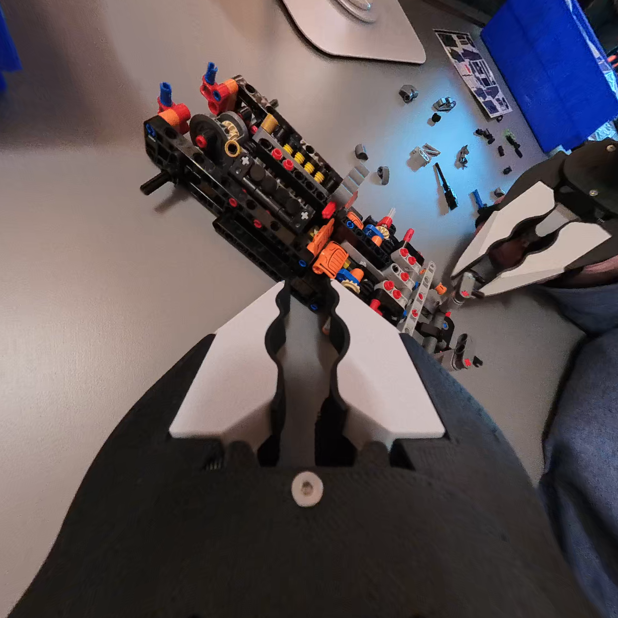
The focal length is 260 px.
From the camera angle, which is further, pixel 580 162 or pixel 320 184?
pixel 580 162

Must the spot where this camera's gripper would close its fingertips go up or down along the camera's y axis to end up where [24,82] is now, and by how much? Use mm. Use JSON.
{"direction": "up", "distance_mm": 92}

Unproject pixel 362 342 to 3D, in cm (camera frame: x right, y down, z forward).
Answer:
(1.9, 1.2, 9.0)

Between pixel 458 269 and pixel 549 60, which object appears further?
pixel 549 60

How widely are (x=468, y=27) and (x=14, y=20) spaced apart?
0.681 meters

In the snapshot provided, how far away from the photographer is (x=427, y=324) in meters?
0.188

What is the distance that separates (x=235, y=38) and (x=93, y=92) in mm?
122

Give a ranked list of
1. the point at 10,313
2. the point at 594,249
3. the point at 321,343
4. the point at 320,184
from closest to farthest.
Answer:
the point at 10,313 < the point at 320,184 < the point at 321,343 < the point at 594,249

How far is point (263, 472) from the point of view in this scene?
0.052 m

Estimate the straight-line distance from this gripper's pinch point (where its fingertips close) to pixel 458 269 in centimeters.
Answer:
14.4

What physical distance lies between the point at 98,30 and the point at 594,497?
0.478 meters

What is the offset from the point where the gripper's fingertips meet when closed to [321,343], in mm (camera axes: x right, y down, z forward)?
(8, 37, 15)

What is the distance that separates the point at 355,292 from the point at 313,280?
2.7cm

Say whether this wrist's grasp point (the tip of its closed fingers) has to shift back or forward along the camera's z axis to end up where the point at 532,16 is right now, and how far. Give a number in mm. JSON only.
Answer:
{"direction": "forward", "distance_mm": 290}

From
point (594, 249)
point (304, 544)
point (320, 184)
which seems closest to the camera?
point (304, 544)

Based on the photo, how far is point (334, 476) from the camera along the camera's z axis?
0.167 feet

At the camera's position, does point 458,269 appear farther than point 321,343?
Yes

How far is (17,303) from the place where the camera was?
0.341 feet

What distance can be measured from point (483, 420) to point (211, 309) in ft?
0.408

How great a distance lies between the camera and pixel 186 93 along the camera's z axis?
163 millimetres

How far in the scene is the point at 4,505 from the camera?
0.090m

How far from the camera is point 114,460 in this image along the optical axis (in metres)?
0.057

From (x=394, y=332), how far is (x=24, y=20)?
234 millimetres

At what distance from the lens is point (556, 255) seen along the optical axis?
19.9cm

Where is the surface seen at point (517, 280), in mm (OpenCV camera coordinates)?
(164, -22, 205)

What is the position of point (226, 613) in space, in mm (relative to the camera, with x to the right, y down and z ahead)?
(-12, 43, 36)

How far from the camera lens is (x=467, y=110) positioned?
1.242ft
